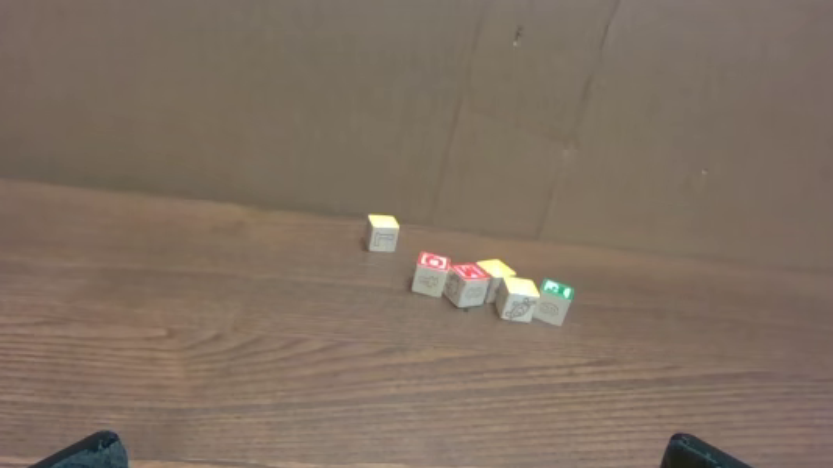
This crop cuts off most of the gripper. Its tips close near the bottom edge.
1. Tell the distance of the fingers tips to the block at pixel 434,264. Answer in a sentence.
The distance separating the block at pixel 434,264 from the fingertips is 15.2 inches.
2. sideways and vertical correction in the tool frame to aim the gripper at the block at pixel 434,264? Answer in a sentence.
To line the gripper up with the block at pixel 434,264 in its own frame, it should move 1.8 inches to the right and 4.8 inches down.
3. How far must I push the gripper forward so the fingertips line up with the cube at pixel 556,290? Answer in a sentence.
Counting only the direction the gripper points, the cube at pixel 556,290 is ahead of the jaw tips by 13.9 inches.
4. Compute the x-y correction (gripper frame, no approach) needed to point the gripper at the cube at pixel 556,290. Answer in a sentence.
To line the gripper up with the cube at pixel 556,290 in its own frame, it should move 6.3 inches to the right and 5.7 inches down.
